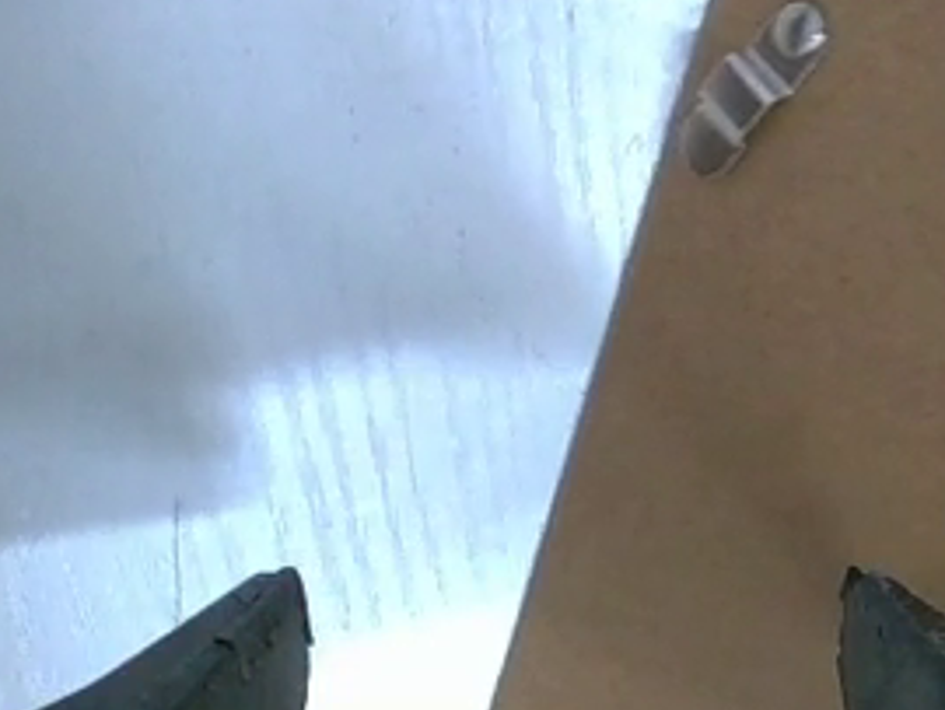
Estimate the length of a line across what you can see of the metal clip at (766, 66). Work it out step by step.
Physical size ~ 2.0 cm
Opposite edges: (687, 157), (819, 7)
Size in pixels = sqrt((819 - 687)**2 + (157 - 7)**2) = 200 px
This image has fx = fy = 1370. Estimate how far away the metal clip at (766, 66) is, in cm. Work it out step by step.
Depth = focal length * physical size / size in pixels = 1370 * 2.0 / 200 = 13.7 cm
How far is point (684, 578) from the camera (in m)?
0.167
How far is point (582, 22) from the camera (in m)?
0.141
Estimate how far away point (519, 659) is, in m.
0.184
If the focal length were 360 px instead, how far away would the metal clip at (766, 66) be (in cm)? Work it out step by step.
Depth = focal length * physical size / size in pixels = 360 * 2.0 / 200 = 3.6 cm
